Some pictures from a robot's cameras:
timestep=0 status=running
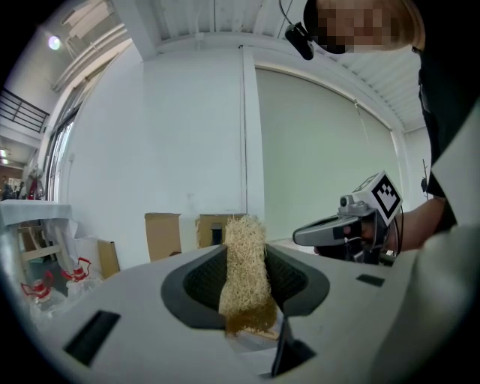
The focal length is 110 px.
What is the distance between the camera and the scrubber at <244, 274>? 93 millimeters
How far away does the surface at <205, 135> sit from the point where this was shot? 639 millimeters
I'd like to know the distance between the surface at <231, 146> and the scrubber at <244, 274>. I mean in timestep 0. 663 millimeters
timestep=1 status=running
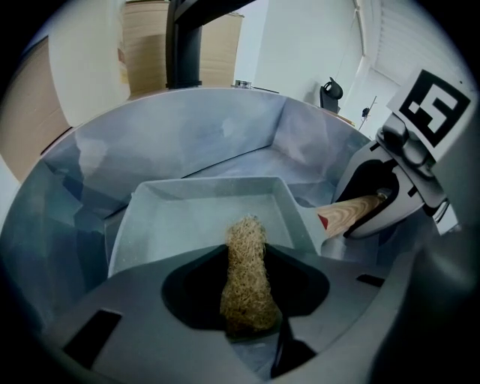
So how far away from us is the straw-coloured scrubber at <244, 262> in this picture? 84 millimeters
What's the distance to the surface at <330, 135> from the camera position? 178 millimeters
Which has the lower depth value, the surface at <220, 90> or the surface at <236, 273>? the surface at <236, 273>
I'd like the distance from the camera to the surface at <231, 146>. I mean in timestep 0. 651 millimeters
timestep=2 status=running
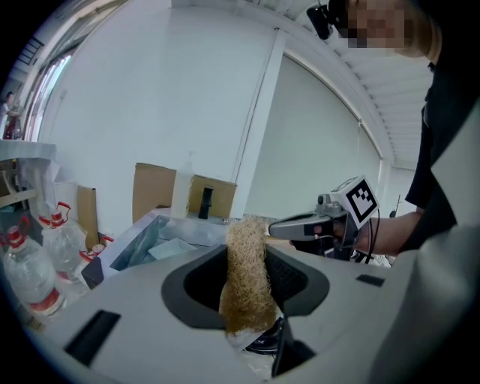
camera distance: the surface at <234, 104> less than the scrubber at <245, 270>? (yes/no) no
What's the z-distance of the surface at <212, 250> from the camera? 94 millimeters
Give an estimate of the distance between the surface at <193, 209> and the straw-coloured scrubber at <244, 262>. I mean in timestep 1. 99 millimeters
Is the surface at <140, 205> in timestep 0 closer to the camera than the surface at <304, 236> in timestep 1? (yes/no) no
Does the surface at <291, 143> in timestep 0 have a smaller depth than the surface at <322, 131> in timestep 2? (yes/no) yes
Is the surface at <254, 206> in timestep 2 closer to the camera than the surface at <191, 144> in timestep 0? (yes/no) no
